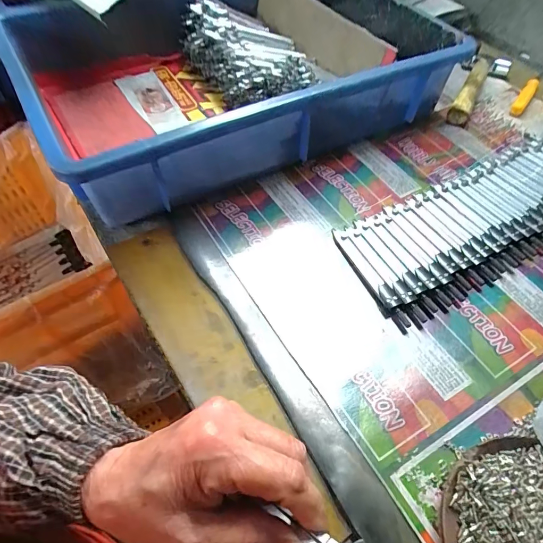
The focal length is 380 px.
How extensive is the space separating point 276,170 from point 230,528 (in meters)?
0.323

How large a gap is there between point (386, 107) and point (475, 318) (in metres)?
0.244

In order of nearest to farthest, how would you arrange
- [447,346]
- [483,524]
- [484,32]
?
[483,524] → [447,346] → [484,32]

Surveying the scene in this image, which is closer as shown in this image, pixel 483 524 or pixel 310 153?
pixel 483 524

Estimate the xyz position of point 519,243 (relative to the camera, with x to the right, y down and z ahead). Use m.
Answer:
(0.226, -0.024, 0.340)

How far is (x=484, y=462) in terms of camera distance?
21.8 cm

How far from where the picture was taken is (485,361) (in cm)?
27.9

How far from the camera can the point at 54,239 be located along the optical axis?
76.7 cm

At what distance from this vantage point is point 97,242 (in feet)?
1.911

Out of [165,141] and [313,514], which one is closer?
[313,514]

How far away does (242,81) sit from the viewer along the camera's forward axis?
0.431 metres

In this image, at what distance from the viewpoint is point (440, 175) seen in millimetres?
408

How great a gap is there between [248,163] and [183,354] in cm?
19.2

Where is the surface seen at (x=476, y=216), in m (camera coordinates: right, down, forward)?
(0.196, -0.051, 0.362)

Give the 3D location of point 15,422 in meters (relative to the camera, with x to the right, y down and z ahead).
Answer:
(-0.145, 0.087, 0.213)

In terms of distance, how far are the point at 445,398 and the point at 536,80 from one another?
459mm

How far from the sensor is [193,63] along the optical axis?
519 mm

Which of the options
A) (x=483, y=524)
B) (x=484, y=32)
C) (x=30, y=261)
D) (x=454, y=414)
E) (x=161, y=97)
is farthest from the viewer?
(x=30, y=261)

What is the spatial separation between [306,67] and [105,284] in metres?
0.344

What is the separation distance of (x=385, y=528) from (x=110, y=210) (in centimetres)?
32.0

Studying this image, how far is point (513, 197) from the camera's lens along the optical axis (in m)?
0.377

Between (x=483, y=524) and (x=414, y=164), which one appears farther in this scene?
(x=414, y=164)

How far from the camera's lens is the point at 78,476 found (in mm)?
182
